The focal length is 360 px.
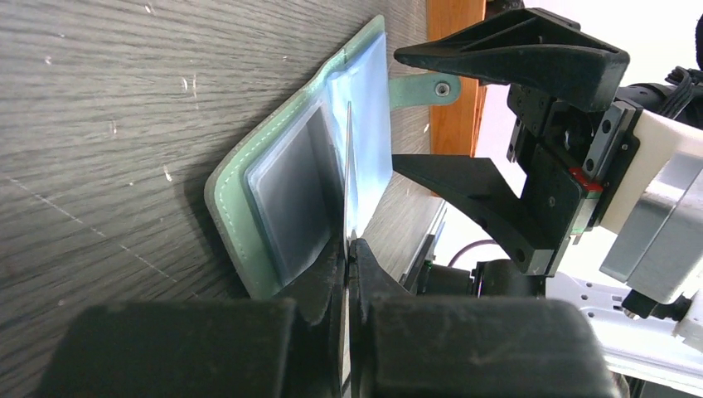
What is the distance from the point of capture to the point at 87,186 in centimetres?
6.8

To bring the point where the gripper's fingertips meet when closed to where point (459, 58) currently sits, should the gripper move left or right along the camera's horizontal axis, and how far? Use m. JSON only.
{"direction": "right", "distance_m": 0.060}

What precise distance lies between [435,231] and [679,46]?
456 millimetres

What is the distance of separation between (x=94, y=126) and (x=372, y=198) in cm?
14.6

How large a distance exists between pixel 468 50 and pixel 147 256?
18.5cm

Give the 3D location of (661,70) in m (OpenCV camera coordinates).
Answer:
(0.479, -0.202, 0.546)

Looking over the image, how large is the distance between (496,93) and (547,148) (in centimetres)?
49.6

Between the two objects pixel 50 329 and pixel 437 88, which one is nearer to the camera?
pixel 50 329

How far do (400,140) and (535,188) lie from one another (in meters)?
0.121

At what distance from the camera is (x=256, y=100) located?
0.112 metres

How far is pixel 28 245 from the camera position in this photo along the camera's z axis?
0.060 meters

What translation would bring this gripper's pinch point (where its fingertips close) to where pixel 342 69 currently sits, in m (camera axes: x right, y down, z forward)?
(-0.001, -0.076, 0.009)

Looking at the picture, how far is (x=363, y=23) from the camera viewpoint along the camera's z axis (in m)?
0.185

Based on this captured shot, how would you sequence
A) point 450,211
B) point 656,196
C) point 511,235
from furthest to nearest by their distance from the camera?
point 450,211, point 511,235, point 656,196

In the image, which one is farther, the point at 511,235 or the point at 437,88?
the point at 437,88

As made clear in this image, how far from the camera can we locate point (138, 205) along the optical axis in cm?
7.9

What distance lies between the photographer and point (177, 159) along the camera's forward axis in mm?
87

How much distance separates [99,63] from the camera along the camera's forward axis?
0.067 m

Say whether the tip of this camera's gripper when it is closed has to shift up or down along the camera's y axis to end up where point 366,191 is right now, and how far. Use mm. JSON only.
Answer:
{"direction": "up", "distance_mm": 23}

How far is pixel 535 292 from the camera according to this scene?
1.275 ft

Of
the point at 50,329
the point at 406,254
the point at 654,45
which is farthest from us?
the point at 654,45

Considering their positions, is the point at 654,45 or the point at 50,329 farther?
the point at 654,45

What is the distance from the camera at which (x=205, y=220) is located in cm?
9.9

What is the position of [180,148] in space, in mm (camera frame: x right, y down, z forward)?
(-42, -13, 87)

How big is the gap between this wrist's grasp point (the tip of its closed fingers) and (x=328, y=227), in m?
0.011

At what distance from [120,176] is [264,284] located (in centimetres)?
5.8

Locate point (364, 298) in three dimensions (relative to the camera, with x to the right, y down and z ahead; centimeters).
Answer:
(0.3, 2.2, 8.1)
